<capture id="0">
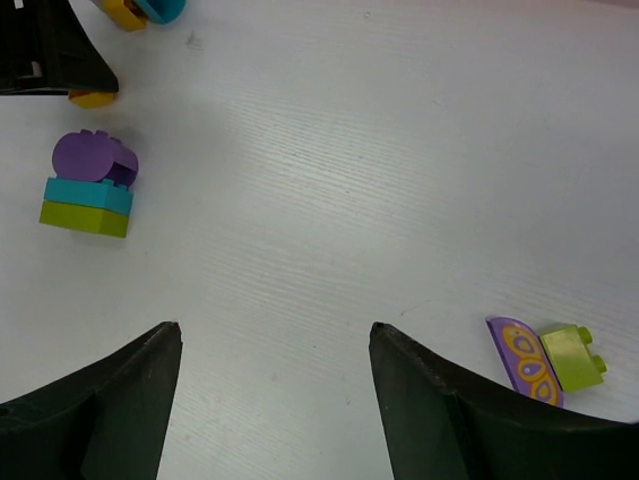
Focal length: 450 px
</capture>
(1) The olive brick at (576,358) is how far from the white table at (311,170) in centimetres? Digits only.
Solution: 19.6
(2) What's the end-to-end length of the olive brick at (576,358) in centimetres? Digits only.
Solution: 3.2
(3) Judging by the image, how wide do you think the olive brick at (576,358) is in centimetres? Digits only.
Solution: 1.9
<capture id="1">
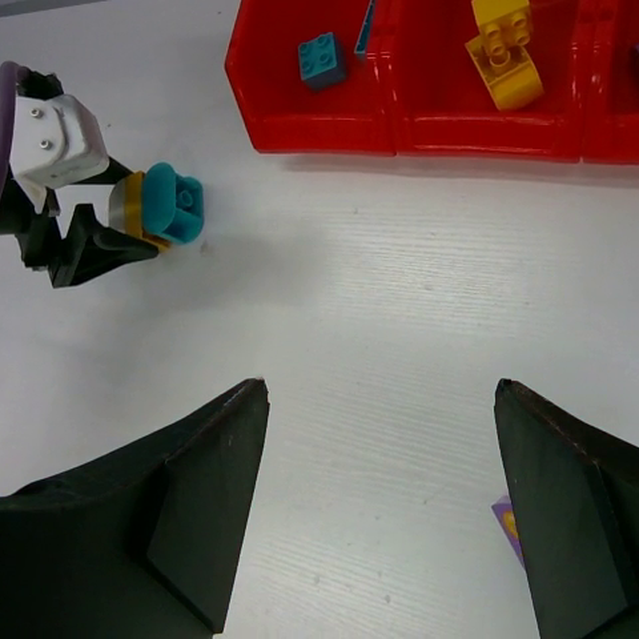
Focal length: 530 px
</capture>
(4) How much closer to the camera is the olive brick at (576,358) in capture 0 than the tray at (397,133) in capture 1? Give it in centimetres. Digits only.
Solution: 11.7
